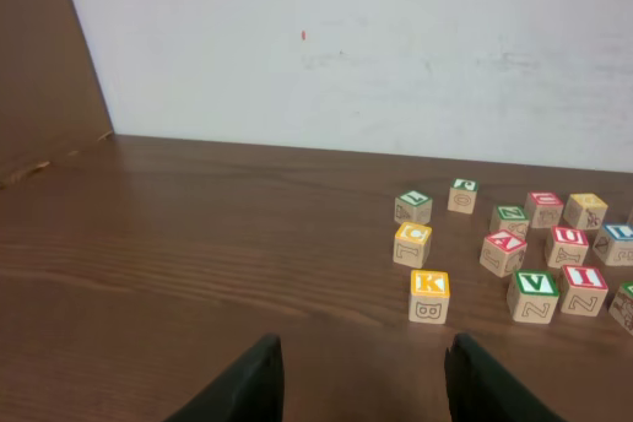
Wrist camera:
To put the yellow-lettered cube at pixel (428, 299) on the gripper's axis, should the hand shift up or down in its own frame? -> down
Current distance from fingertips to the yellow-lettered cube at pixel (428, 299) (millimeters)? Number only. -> 223
